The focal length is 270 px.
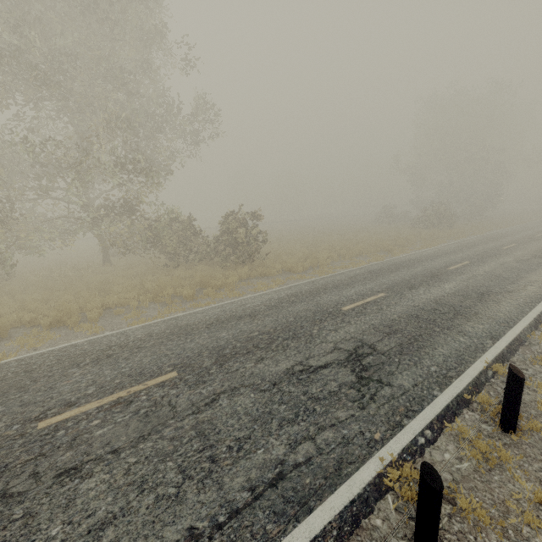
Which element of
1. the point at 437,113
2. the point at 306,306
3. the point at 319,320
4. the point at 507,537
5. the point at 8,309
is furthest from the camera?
the point at 437,113

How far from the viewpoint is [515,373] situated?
390 centimetres

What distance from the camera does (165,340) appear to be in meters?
7.13

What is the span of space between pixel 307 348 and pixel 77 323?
25.7ft

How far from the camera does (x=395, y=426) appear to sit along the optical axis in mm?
4133

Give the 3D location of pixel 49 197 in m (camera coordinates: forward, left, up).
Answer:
(14.14, 11.56, 3.82)

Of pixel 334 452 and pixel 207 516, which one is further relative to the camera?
pixel 334 452

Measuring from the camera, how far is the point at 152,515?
305cm

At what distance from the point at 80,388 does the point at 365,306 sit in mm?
7566

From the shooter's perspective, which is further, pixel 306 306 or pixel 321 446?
pixel 306 306

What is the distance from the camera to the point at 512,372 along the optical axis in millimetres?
3920

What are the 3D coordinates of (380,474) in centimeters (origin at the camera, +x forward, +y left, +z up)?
(345, -140, -259)

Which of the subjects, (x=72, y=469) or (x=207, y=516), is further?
(x=72, y=469)

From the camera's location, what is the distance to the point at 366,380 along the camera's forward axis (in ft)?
16.9

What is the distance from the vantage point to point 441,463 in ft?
12.0

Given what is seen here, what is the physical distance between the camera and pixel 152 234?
14883 millimetres

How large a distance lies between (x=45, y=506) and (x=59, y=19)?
1870 centimetres

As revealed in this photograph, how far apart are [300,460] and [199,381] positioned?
2.47m

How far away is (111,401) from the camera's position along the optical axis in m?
4.85

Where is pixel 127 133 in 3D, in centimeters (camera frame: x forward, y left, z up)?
(1307, 692, 664)

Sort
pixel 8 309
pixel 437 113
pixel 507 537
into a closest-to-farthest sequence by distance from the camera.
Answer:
pixel 507 537 → pixel 8 309 → pixel 437 113

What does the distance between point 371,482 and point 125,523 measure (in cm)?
287
